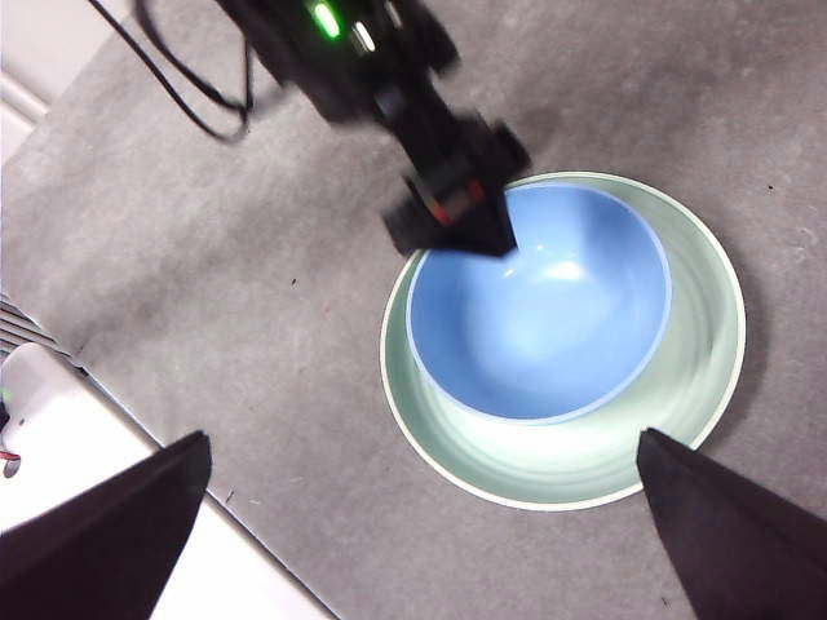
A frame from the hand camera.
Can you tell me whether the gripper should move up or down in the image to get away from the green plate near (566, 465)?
up

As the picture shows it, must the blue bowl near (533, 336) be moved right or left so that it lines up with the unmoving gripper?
left

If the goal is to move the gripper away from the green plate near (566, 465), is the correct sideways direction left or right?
left

